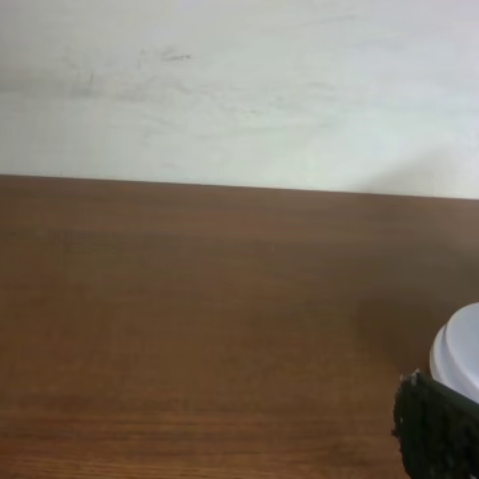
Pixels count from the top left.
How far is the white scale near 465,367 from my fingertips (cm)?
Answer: approx. 26.2 cm
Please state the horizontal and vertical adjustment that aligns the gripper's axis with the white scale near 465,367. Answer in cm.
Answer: 17.5 cm to the right, then 12.8 cm down
